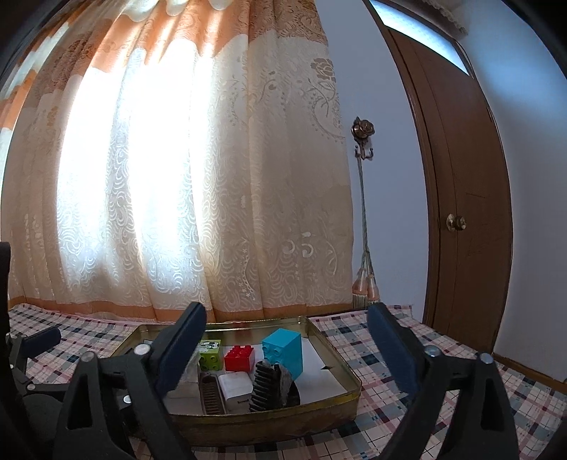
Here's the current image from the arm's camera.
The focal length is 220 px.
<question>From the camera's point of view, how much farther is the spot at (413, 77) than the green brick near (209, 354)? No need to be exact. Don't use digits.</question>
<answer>Twelve inches</answer>
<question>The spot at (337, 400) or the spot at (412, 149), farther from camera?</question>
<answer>The spot at (412, 149)</answer>
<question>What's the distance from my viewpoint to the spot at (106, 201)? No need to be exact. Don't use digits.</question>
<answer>Fourteen inches</answer>
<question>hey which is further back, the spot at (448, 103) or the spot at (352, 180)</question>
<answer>The spot at (448, 103)</answer>
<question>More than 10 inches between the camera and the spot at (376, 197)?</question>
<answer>Yep</answer>
